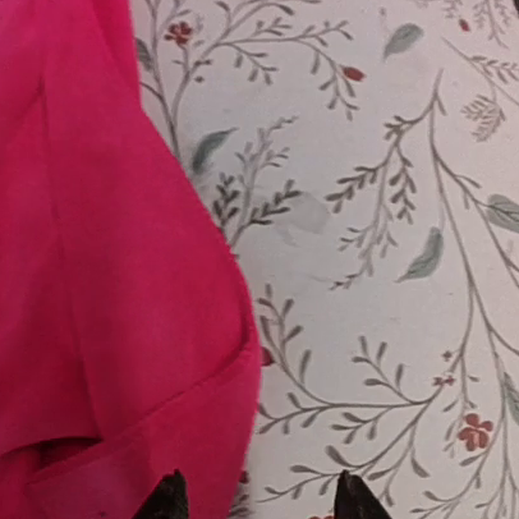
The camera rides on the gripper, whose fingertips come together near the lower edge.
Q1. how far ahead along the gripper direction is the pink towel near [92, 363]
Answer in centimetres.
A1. 7.2

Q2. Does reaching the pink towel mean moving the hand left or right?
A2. left

